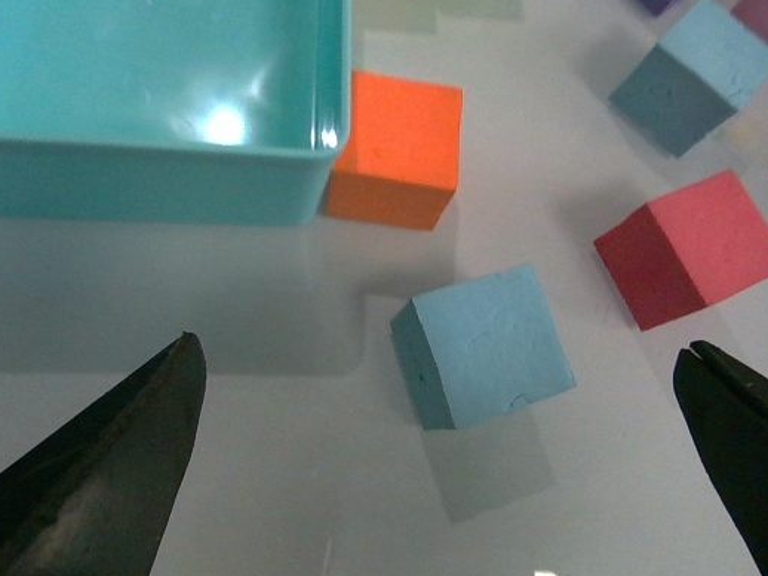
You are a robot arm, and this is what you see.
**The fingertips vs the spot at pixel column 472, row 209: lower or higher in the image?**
lower

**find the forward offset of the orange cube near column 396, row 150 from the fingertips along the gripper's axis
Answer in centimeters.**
19.2 centimeters

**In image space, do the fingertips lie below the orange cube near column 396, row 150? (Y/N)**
Y

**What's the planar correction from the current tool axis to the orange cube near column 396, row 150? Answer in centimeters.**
left 0.1 centimeters / down 4.0 centimeters

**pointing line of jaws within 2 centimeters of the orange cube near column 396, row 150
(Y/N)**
N

